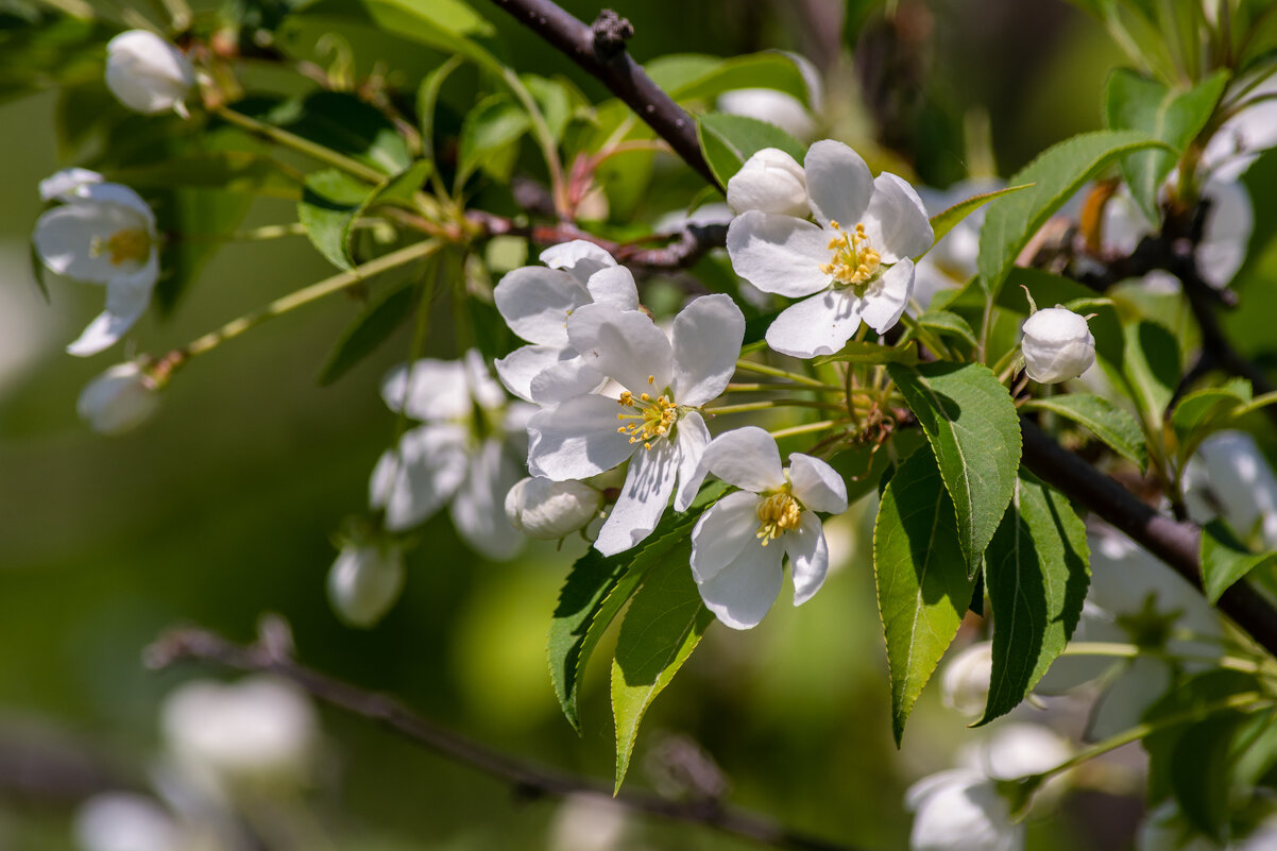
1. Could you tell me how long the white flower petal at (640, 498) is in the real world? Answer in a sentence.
It comes to about 19 mm.
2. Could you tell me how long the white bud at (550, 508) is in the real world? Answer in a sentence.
It comes to about 15 mm.
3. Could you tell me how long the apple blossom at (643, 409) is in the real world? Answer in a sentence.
It comes to about 40 mm.
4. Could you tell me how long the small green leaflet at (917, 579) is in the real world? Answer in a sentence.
It comes to about 43 mm.
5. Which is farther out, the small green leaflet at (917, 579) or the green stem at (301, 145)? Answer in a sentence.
The green stem sits farther back.
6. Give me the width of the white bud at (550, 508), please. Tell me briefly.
About 9 mm.
